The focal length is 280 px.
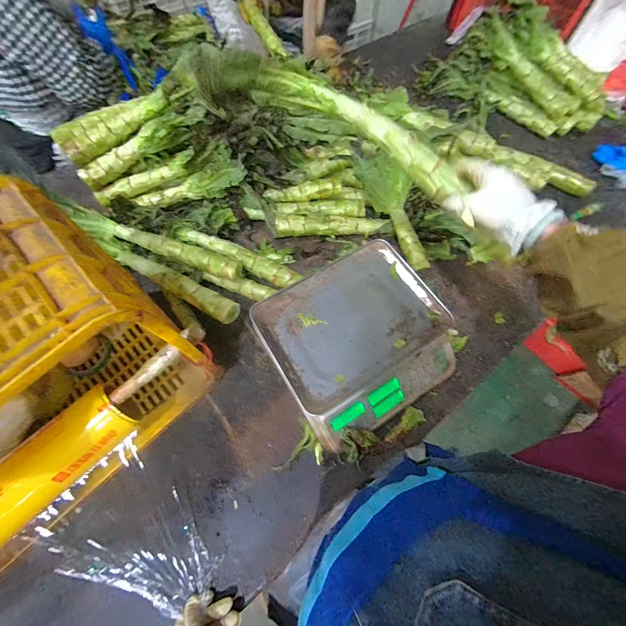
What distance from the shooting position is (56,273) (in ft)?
1.02

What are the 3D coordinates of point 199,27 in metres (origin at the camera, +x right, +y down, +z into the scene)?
(-0.630, -1.585, 1.540)

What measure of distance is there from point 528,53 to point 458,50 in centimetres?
21.8

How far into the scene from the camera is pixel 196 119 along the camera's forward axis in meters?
0.60

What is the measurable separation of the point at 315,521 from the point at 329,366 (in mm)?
273

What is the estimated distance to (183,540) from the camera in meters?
0.46

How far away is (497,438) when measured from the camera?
56.1 centimetres

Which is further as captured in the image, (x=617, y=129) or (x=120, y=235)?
(x=617, y=129)

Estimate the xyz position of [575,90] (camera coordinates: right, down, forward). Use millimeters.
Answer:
(827, -701, 874)

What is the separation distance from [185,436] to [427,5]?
206.6cm

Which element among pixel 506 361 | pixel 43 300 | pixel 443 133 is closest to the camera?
pixel 43 300

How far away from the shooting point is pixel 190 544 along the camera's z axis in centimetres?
45.9

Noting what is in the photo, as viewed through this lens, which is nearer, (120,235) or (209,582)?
(209,582)

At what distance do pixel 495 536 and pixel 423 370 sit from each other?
0.37m

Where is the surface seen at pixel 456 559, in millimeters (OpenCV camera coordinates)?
(102, 175, 197)

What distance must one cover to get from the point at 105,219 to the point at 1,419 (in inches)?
17.50

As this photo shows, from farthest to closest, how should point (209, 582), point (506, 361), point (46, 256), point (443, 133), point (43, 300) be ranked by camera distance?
point (443, 133) > point (506, 361) > point (209, 582) > point (46, 256) > point (43, 300)

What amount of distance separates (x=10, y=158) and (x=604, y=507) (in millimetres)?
2124

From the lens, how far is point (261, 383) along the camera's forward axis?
600 mm

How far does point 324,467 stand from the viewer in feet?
1.71

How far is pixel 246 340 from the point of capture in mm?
640

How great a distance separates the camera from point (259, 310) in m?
0.54

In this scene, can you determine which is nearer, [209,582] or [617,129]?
[209,582]
